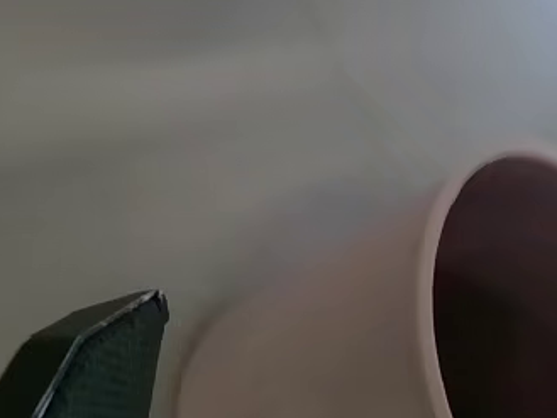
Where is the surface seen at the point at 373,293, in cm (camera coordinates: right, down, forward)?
(1.5, 1.3, 10.5)

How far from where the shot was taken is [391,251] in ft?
0.34

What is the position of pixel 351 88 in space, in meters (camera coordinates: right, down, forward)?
(0.027, -0.044, 0.246)

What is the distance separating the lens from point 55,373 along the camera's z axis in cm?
6.9

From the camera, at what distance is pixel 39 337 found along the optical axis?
7.7 centimetres

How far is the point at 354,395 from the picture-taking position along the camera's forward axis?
10.5cm

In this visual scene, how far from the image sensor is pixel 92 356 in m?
0.07

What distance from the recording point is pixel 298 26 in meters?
0.24

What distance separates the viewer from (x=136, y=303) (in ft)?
0.31

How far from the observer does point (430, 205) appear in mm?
101

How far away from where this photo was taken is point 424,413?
0.09m
